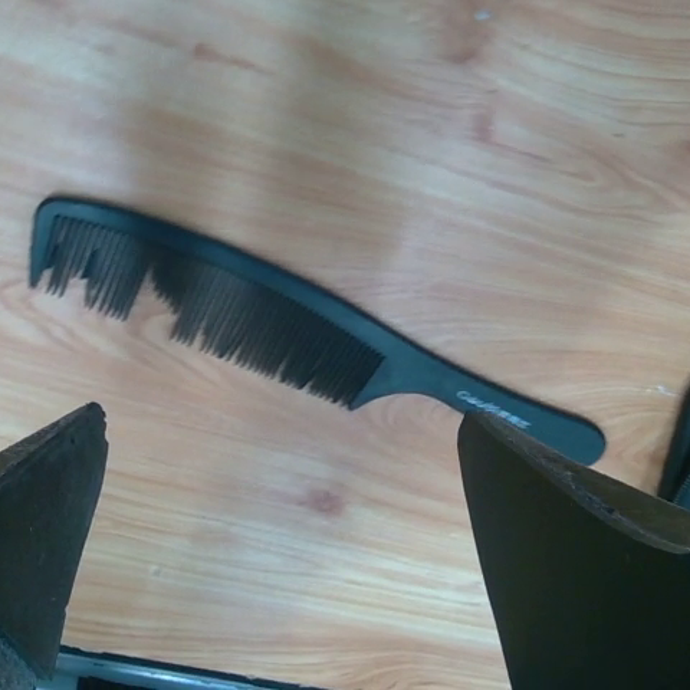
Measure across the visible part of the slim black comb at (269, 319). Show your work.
True size ≈ 20.4 cm
Edge pixels: (33, 228), (603, 448)
Size in the image = √((603 − 33)² + (448 − 228)²) = 611 px
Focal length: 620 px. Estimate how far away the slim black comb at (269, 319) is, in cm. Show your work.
Distance = focal length × true size ÷ size in the image = 620 × 20.4 ÷ 611 = 20.7 cm
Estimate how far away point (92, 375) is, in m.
0.203
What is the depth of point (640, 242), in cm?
18.5
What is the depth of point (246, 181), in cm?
17.2
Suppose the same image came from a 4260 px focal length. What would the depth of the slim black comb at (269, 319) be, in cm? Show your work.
Distance = focal length × true size ÷ size in the image = 4260 × 20.4 ÷ 611 = 142.2 cm
